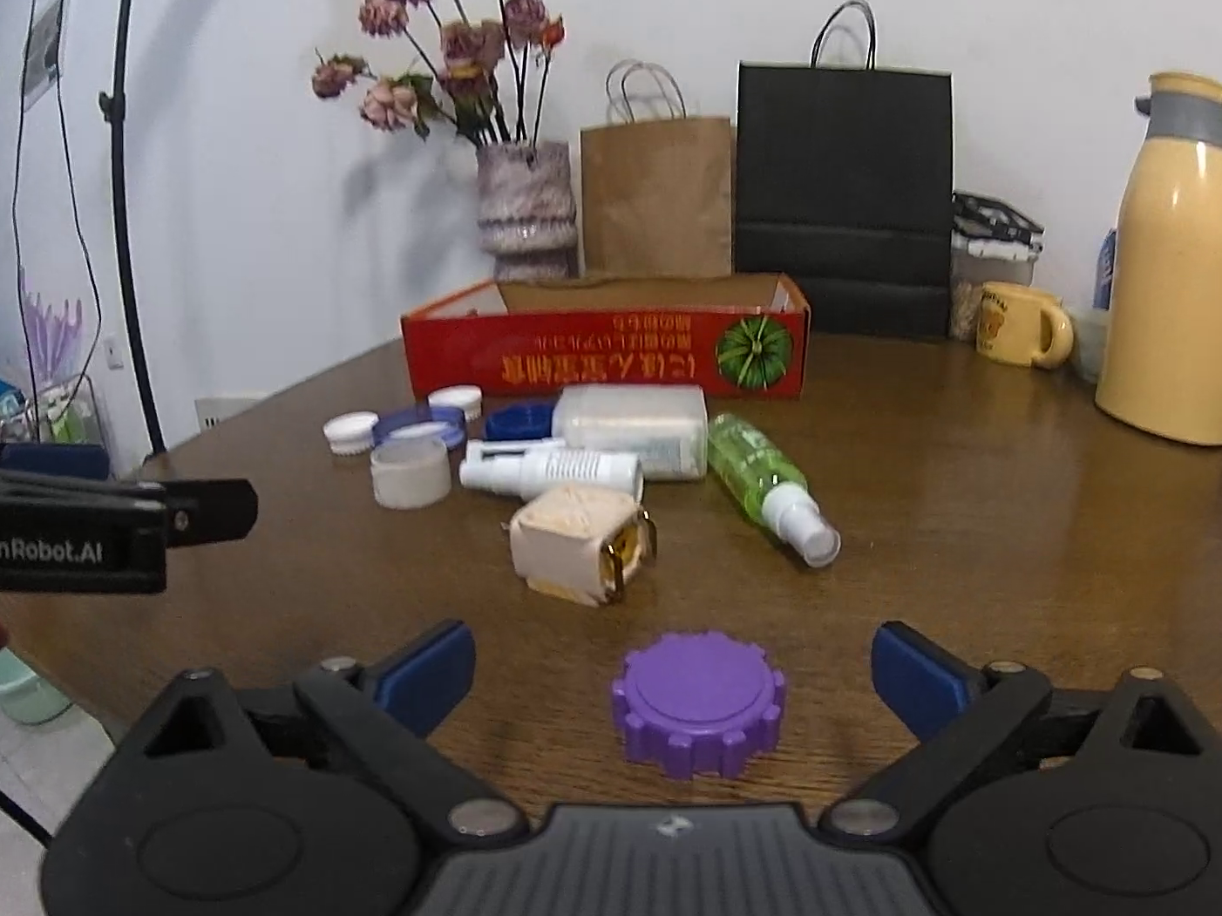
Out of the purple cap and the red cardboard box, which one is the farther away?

That would be the red cardboard box.

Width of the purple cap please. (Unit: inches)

I'd say 2.1 inches.

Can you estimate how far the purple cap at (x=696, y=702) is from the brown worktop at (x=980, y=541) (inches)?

Close to 7.5 inches.

